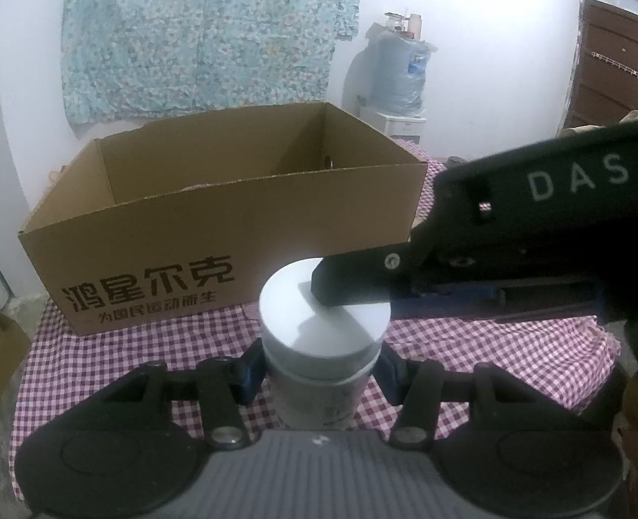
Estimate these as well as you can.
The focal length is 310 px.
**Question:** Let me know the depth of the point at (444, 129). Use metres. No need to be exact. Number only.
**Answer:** 1.72

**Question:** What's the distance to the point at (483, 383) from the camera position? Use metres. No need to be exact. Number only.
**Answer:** 0.08

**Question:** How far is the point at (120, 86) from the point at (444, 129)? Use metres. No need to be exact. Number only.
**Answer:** 1.81

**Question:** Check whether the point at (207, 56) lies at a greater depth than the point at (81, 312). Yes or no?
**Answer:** Yes.

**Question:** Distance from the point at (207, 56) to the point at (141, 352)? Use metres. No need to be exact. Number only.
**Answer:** 1.36

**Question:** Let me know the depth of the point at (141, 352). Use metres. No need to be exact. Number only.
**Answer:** 0.19

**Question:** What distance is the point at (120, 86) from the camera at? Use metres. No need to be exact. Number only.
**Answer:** 1.01

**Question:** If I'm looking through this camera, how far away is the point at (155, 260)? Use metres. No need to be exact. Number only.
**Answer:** 0.19

